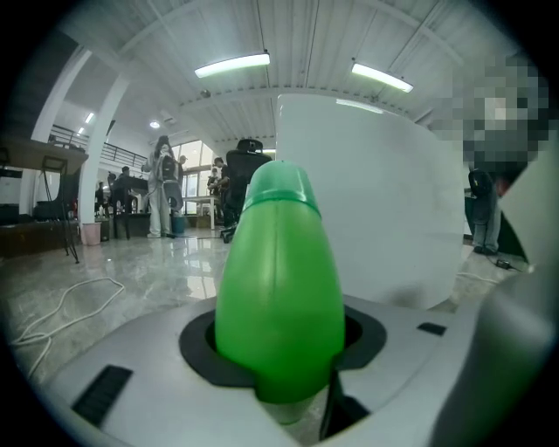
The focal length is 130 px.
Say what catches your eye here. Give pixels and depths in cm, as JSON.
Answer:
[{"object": "green cleaner bottle", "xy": [280, 287], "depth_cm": 6.1}]

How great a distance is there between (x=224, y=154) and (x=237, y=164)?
4.400m

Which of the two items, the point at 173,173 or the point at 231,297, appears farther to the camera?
the point at 173,173

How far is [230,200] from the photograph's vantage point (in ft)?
4.577

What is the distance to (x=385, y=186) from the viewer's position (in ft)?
0.780

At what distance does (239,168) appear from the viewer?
52.80 inches

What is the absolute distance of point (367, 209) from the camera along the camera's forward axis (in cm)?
24.4

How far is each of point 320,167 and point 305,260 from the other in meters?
0.223

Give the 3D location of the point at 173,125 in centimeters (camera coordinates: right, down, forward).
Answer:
(-540.8, -494.1, 456.0)

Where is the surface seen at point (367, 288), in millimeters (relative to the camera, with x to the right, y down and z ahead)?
(202, 154, 262)

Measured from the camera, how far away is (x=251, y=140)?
1.324 meters

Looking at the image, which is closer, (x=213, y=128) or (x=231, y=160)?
(x=231, y=160)

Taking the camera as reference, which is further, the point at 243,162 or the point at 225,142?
the point at 225,142

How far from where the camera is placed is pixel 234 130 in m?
3.396

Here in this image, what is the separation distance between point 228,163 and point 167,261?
3.642 ft

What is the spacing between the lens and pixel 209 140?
3606 millimetres

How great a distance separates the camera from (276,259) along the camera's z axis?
0.066 meters

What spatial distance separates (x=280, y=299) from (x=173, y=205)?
2.371m
